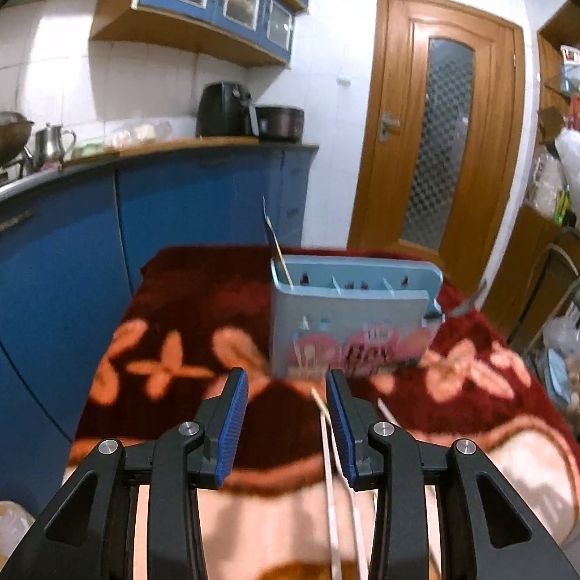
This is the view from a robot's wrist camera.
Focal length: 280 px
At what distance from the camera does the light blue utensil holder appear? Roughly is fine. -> 244 millimeters
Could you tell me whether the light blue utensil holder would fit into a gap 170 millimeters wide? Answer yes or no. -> yes
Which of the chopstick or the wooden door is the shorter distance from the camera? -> the chopstick
